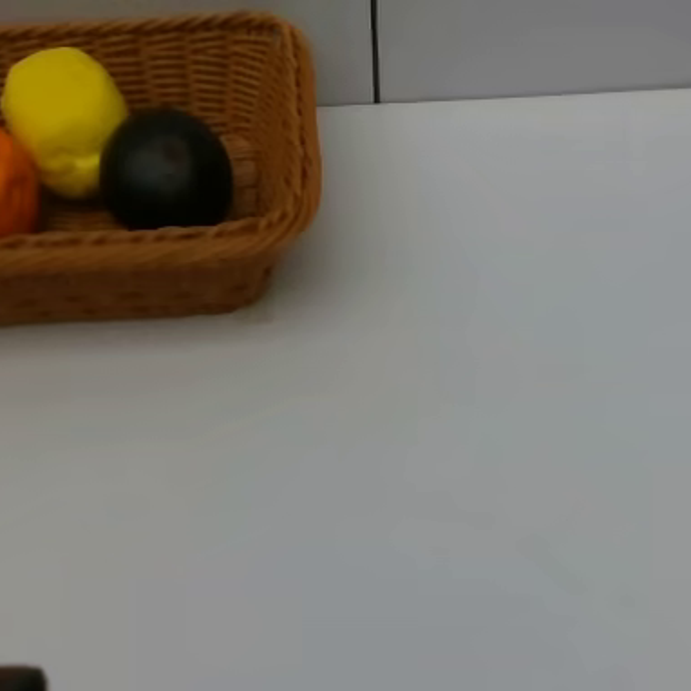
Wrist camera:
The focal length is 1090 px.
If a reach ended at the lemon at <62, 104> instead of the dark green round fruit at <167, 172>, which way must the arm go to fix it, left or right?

right

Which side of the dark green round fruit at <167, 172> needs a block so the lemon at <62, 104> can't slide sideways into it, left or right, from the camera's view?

left

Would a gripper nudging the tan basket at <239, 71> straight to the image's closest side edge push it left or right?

left

